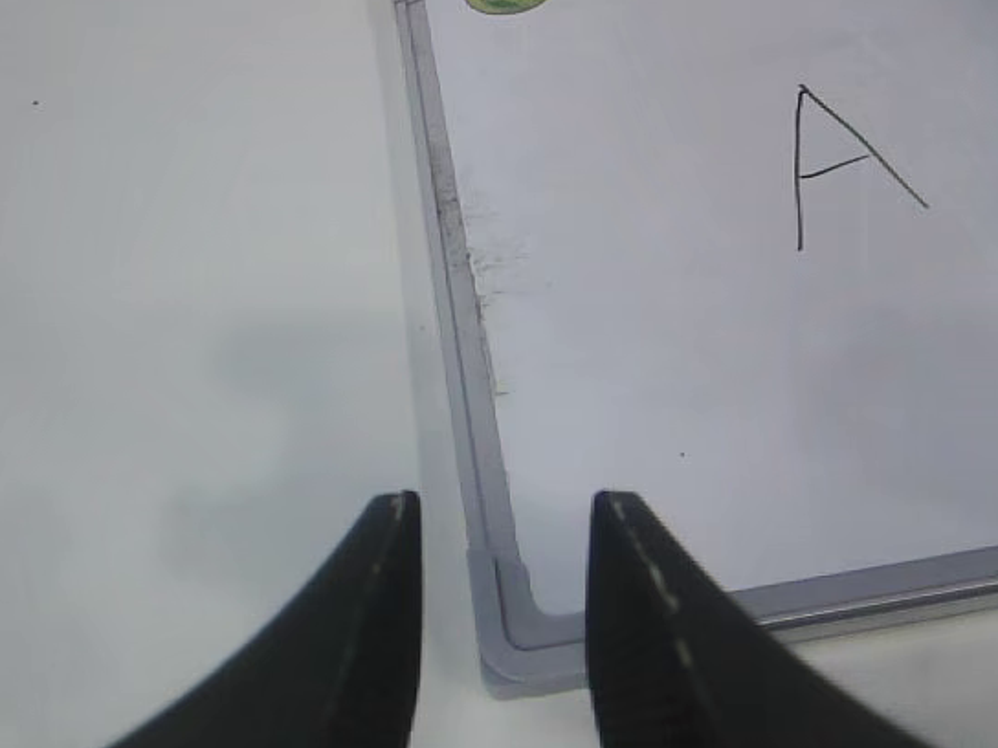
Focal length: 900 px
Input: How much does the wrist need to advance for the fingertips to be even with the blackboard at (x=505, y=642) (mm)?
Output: 141 mm
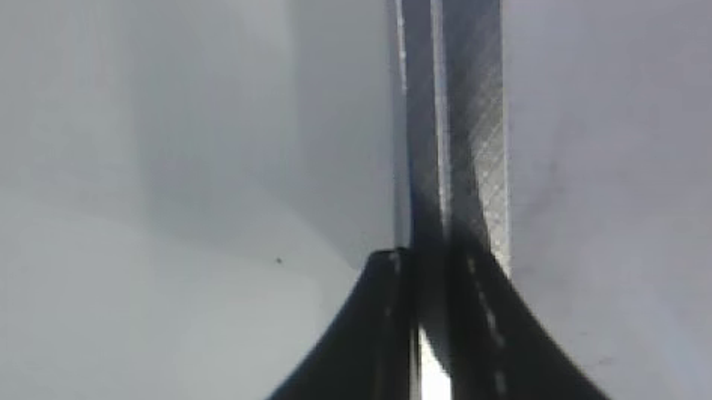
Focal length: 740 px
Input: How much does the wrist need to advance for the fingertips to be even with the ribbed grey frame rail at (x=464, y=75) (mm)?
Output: 13 mm
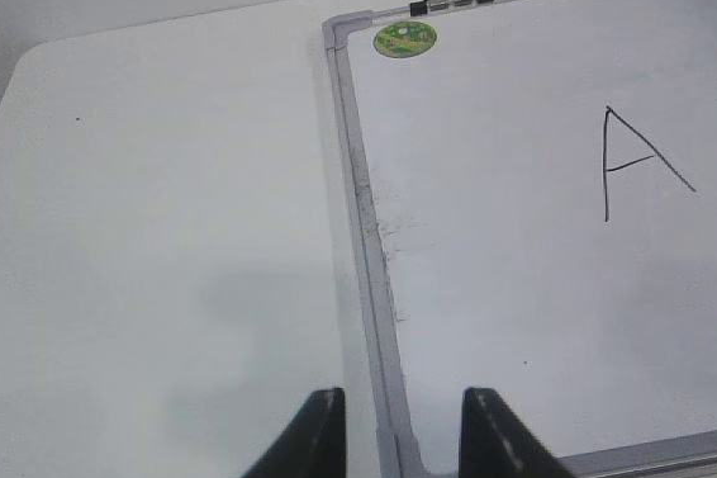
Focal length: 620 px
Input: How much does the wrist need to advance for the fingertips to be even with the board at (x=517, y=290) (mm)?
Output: 239 mm
